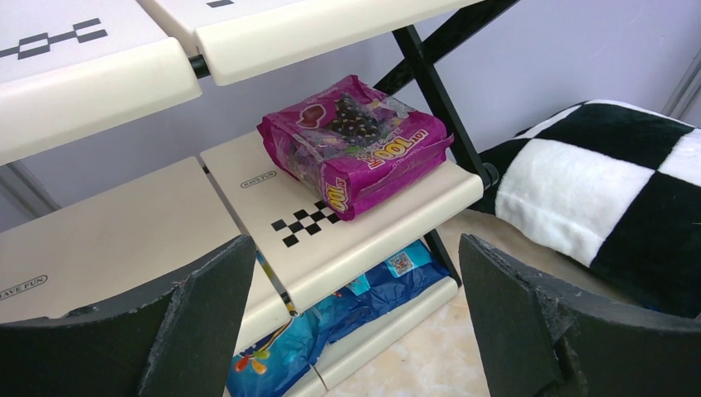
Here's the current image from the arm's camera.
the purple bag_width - 14 cm.
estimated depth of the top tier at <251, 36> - 16 cm.
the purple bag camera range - 35 cm.
